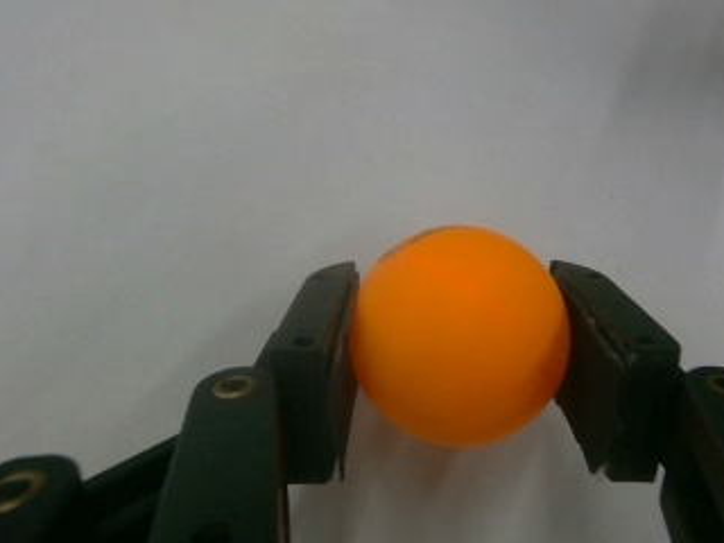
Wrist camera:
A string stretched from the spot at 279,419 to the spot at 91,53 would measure 15cm.
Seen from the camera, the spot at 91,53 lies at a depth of 17cm.
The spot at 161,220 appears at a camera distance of 14cm.
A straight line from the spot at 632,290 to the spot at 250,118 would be 13cm long.
